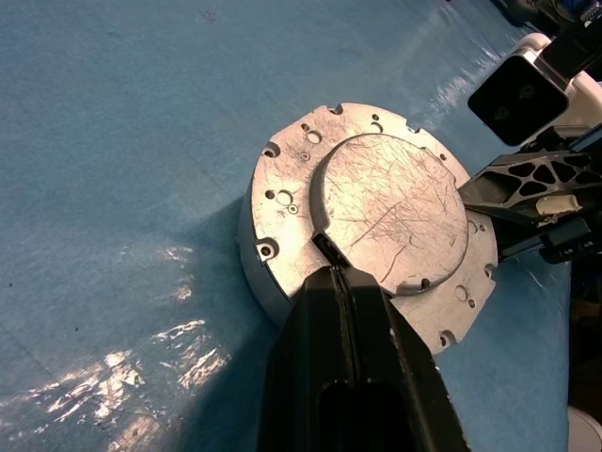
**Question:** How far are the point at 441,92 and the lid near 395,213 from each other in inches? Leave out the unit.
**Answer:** 10.0

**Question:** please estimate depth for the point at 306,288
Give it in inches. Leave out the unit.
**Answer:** 3.4

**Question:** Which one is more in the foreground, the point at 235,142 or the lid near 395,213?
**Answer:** lid near 395,213

